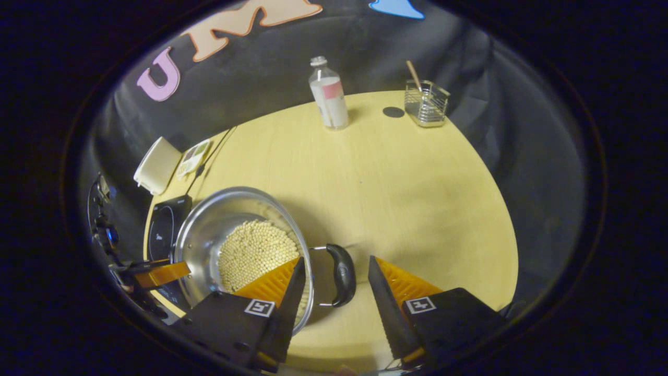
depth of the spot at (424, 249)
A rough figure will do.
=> Close to 0.20 metres.
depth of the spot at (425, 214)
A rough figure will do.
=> Close to 0.22 metres.
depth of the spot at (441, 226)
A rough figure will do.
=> Close to 0.21 metres.
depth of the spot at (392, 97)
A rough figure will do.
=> Close to 0.41 metres.
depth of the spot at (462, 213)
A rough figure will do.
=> Close to 0.21 metres.
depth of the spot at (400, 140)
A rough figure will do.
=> Close to 0.31 metres.
